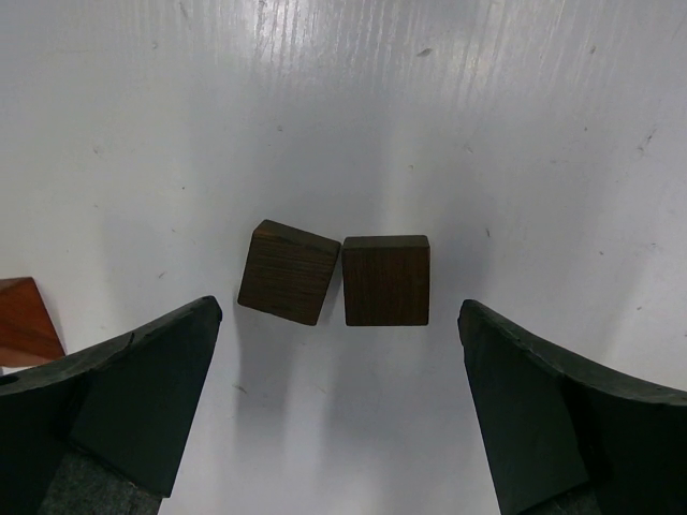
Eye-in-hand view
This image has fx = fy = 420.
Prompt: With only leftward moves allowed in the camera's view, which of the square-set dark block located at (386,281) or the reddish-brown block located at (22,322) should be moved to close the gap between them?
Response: The square-set dark block.

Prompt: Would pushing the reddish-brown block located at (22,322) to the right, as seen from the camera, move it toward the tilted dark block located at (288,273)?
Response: Yes.

